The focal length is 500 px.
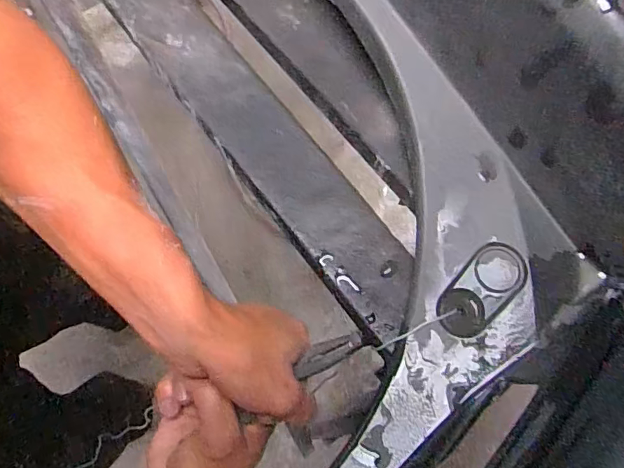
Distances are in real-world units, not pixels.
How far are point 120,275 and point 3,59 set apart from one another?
0.124 meters

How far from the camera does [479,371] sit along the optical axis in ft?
0.896

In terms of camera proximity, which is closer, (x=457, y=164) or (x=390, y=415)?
(x=390, y=415)

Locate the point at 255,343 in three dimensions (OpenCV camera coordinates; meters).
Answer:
(-0.034, 0.066, 0.301)

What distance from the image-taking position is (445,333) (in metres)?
0.284

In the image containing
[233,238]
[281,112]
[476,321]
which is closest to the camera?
[476,321]

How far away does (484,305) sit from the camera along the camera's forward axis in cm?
28.7

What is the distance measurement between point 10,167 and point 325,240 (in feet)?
0.583

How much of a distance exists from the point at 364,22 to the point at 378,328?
0.192 meters

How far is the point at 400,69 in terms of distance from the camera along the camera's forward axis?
31.0 cm

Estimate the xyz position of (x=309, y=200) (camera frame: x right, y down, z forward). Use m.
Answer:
(-0.002, -0.021, 0.314)

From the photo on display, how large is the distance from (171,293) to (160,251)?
25mm

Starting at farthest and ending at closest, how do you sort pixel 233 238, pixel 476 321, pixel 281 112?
pixel 233 238 > pixel 281 112 > pixel 476 321

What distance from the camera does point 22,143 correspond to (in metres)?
0.259

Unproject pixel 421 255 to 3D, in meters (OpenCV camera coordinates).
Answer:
(0.066, 0.013, 0.298)

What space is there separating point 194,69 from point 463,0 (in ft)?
0.591

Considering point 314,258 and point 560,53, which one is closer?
point 560,53

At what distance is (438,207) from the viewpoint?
298 millimetres

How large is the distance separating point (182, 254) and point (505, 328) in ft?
0.620

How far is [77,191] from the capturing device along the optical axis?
26.7 cm

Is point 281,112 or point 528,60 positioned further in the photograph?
point 281,112

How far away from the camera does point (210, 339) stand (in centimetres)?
28.2

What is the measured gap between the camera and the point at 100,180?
27.3 cm
